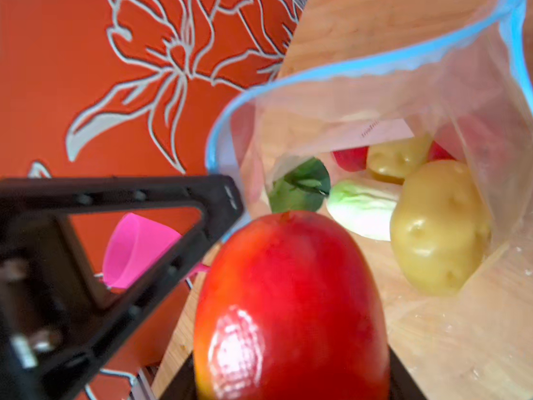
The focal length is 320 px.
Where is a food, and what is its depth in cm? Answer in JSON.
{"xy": [291, 347], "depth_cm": 6.1}
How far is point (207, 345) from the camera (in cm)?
6.8
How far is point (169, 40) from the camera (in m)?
0.52
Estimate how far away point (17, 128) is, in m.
0.42
